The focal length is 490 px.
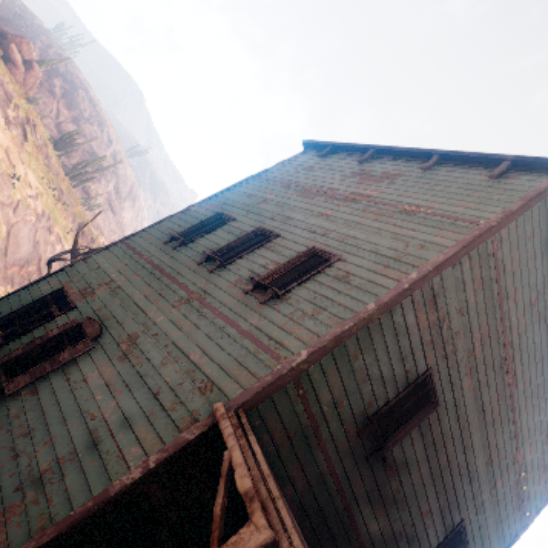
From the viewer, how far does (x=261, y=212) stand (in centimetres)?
1134

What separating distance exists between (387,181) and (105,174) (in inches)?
2397

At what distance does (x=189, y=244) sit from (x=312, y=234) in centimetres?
300

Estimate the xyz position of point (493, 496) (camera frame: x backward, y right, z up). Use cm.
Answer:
(-980, 463, -465)

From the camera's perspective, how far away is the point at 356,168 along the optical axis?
11.9 meters

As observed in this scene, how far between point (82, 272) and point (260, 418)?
7.11m

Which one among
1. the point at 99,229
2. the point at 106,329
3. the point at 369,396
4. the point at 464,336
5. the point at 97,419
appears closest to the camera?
the point at 97,419

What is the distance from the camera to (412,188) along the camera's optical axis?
9.82m

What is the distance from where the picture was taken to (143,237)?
40.8ft

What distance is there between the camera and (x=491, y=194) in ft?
27.7

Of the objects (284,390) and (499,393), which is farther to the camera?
(499,393)

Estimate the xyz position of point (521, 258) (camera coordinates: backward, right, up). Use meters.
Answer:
(-8.11, 4.31, 0.27)

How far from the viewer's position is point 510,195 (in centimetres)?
815

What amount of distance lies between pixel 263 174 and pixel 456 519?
9.77 meters

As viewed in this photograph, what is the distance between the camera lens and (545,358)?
9474 millimetres

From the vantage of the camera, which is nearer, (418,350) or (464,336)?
(418,350)

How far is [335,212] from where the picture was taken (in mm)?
9982

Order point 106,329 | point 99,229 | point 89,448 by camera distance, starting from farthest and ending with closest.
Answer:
point 99,229 → point 106,329 → point 89,448

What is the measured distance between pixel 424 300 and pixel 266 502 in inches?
151

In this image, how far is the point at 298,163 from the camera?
13862 mm

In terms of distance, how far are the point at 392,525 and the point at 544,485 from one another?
529 cm

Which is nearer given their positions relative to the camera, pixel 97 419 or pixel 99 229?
pixel 97 419

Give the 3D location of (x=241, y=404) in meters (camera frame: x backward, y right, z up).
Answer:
(-5.85, -0.34, -1.54)
